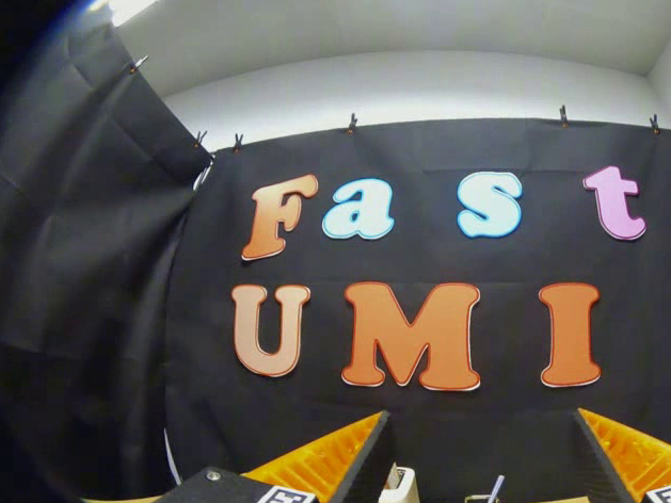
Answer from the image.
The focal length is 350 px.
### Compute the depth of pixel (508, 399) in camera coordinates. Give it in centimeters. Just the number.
62.8

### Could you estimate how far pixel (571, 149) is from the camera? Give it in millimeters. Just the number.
854

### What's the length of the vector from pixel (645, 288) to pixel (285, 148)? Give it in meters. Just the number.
1.325

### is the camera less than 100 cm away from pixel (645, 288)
yes

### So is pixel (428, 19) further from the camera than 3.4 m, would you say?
no

